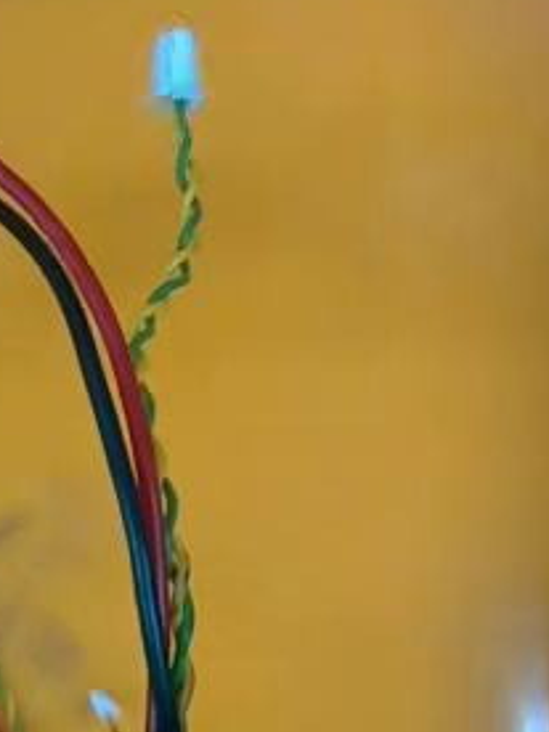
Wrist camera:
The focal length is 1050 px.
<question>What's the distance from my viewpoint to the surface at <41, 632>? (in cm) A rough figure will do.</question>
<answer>Somewhere near 20 centimetres.</answer>
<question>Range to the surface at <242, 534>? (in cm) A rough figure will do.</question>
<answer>I'd say 20 centimetres.</answer>
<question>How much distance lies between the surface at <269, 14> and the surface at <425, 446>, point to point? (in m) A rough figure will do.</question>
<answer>About 0.08 metres apart.</answer>
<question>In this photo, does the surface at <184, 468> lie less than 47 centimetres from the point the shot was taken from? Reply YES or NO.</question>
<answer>YES</answer>
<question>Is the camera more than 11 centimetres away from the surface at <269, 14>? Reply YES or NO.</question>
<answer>YES</answer>
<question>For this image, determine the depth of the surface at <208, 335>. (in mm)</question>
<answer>Somewhere near 193 millimetres.</answer>
